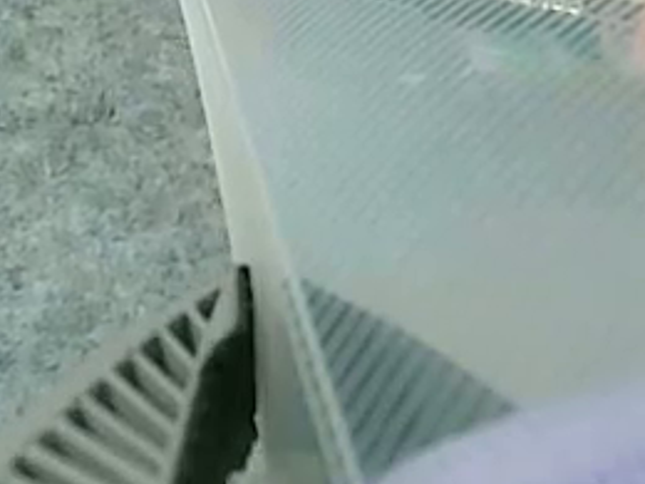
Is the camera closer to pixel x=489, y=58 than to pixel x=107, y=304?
yes
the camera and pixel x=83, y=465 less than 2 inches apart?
no
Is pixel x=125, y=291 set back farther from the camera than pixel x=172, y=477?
yes
